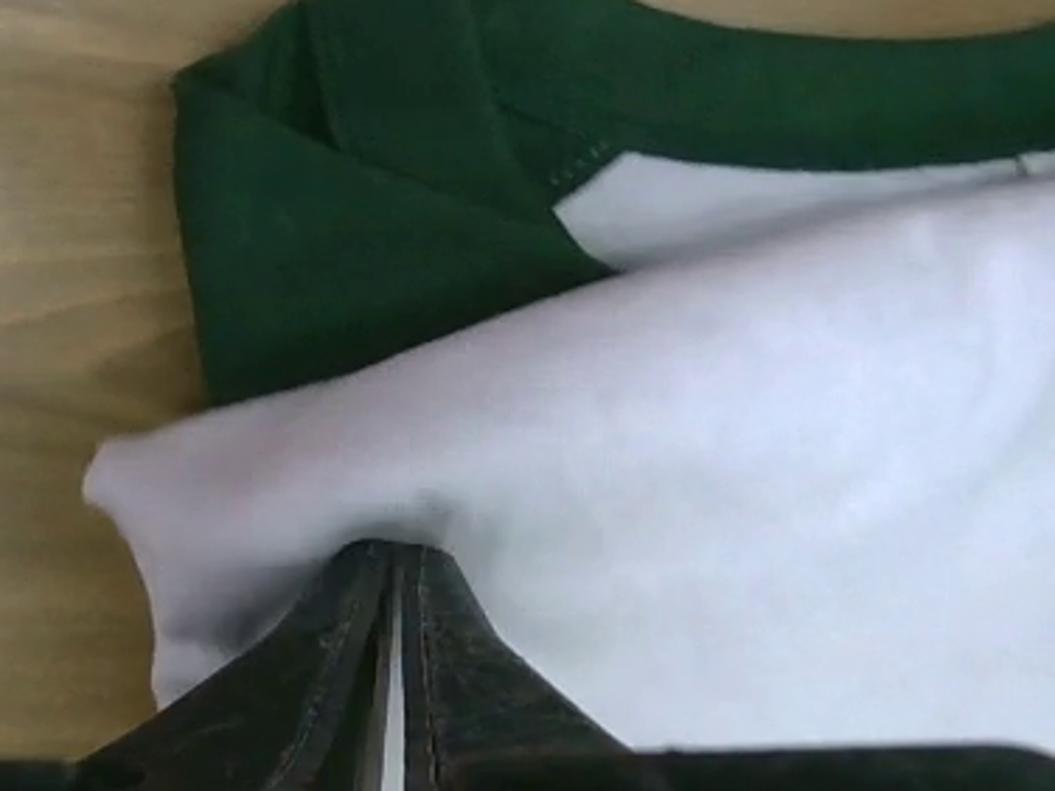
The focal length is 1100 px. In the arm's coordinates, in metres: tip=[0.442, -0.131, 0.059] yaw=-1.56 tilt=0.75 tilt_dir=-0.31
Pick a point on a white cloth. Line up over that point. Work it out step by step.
White cloth: pixel (854, 461)
Where the gripper would land: (337, 499)
Offset right in the picture ≈ 0.077 m
Offset up in the picture ≈ 0.008 m
Picture right, in the arm's axes = (cos(yaw), sin(yaw)) = (cos(-1.56), sin(-1.56)) = (0.011, -1.000)
Picture up, in the arm's axes = (-sin(yaw), cos(yaw)) = (1.000, 0.011)
Move = offset right * picture right + offset up * picture up = 0.077 * (0.011, -1.000) + 0.008 * (1.000, 0.011) = (0.009, -0.077) m
Goal = tip + move = (0.442, -0.131) + (0.009, -0.077) = (0.451, -0.208) m
Length of the move = sqrt(0.009^2 + (-0.077)^2) = 0.078 m
Already lined up (within 0.02 m)? 0.078 >= 0.02, so no
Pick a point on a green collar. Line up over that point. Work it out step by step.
Green collar: pixel (657, 68)
Where the gripper would land: (337, 499)
Offset right in the picture ≈ 0.053 m
Offset up in the picture ≈ 0.071 m
Picture right, in the arm's axes = (cos(yaw), sin(yaw)) = (cos(-1.56), sin(-1.56)) = (0.011, -1.000)
Picture up, in the arm's axes = (-sin(yaw), cos(yaw)) = (1.000, 0.011)
Move = offset right * picture right + offset up * picture up = 0.053 * (0.011, -1.000) + 0.071 * (1.000, 0.011) = (0.072, -0.052) m
Goal = tip + move = (0.442, -0.131) + (0.072, -0.052) = (0.514, -0.183) m
Length of the move = sqrt(0.072^2 + (-0.052)^2) = 0.089 m
Already lined up (within 0.02 m)? 0.089 >= 0.02, so no
